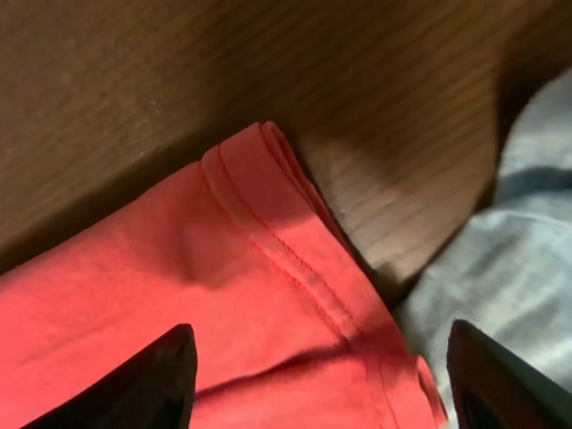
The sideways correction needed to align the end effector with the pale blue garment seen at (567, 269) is 8.2 centimetres to the right.
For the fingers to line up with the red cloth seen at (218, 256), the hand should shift 3.3 centimetres to the left.
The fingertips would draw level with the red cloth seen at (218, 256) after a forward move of 3.7 centimetres.
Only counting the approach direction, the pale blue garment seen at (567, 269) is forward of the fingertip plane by 3.7 centimetres.
